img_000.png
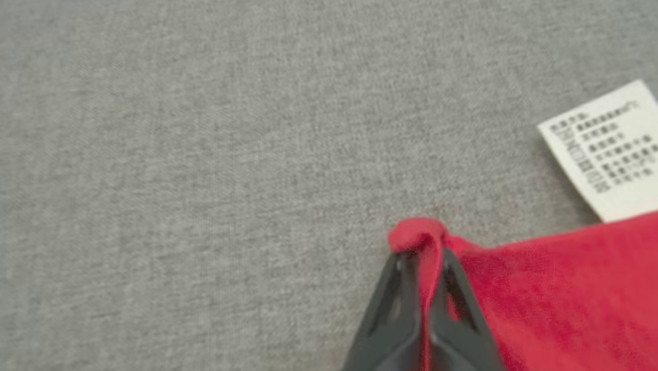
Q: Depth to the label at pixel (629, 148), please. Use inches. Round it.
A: ~4 inches
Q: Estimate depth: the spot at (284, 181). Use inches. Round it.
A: ~5 inches
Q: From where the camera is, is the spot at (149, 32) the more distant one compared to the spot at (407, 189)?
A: yep
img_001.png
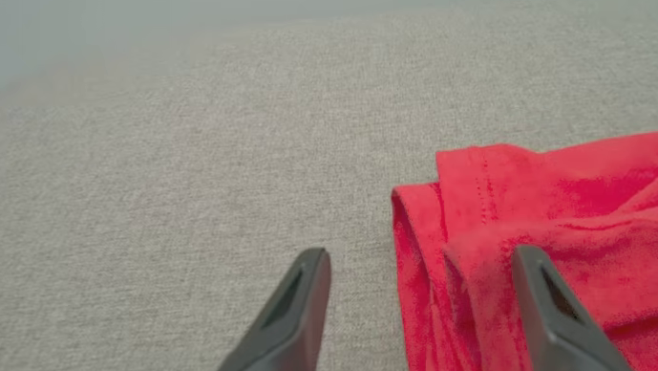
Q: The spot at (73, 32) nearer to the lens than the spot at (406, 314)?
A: nope
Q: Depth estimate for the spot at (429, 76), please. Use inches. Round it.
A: ~10 inches
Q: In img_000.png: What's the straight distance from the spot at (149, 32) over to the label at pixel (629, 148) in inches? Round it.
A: ~6 inches
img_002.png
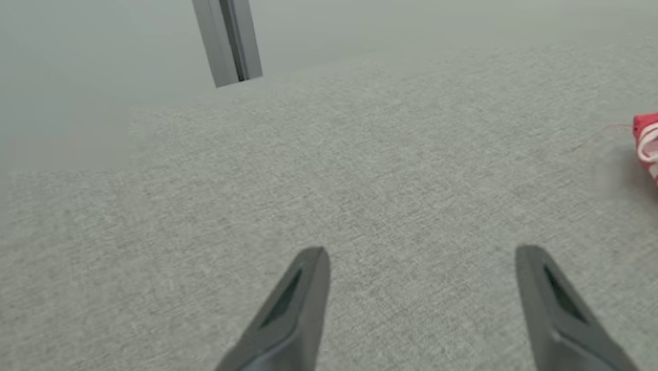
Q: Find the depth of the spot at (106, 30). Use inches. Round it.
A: ~21 inches
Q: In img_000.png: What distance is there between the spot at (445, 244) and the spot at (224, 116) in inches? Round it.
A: ~3 inches
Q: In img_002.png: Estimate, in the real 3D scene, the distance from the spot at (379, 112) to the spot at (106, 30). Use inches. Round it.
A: ~15 inches
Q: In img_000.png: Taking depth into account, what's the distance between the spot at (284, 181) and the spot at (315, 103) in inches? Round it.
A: ~1 inch
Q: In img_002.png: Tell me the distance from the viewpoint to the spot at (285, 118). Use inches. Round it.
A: ~11 inches
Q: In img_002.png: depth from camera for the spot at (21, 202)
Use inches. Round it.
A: ~9 inches
